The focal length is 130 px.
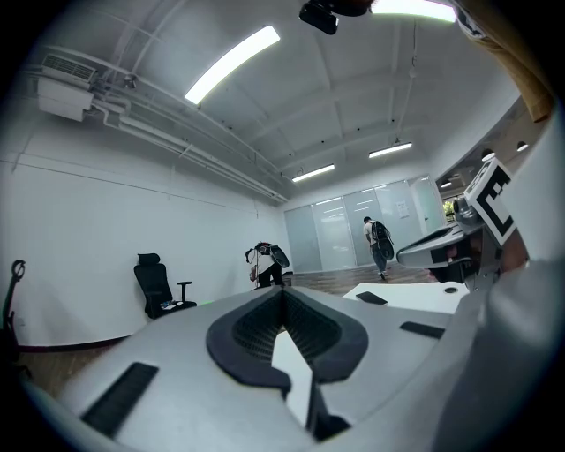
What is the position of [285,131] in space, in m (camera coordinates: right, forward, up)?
(0.116, 2.913, 2.298)

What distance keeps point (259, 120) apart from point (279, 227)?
345.1 cm

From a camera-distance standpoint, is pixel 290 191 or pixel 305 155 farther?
pixel 290 191

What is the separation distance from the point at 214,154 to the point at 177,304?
2.84 m

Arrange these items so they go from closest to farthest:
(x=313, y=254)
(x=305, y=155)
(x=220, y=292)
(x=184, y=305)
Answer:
(x=184, y=305) < (x=220, y=292) < (x=305, y=155) < (x=313, y=254)

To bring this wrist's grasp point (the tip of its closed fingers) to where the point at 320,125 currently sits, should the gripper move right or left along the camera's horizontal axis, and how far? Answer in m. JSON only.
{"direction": "right", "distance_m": 0.962}

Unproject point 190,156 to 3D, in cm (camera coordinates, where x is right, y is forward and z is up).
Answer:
(-151.7, 183.4, 113.7)

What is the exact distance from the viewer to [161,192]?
1.67 meters

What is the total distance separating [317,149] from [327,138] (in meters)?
0.44

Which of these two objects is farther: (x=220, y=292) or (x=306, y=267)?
(x=306, y=267)

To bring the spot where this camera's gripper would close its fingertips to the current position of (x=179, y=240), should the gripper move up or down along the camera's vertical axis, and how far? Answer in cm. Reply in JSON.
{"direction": "down", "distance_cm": 20.6}

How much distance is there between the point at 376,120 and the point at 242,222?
4491mm

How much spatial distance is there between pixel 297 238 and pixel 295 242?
0.14m

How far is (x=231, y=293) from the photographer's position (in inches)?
98.09

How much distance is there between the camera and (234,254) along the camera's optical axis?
2812mm

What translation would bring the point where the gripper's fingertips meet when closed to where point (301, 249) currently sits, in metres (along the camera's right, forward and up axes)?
(0.722, 4.538, -0.837)

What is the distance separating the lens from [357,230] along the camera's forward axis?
12.597ft

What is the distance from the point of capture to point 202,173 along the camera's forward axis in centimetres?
245.8

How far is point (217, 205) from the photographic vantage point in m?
2.68

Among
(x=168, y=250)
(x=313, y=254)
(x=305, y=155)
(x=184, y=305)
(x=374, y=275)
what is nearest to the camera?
(x=184, y=305)

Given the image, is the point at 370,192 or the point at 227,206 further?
the point at 370,192

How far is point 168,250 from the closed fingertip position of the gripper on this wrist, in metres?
2.31

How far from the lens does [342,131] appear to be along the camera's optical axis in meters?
3.01

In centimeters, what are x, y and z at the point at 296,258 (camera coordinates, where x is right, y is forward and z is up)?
(55.1, 470.7, -122.5)

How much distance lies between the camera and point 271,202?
15.850 feet

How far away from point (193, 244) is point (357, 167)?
4.99m

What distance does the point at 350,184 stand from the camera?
398.7 centimetres
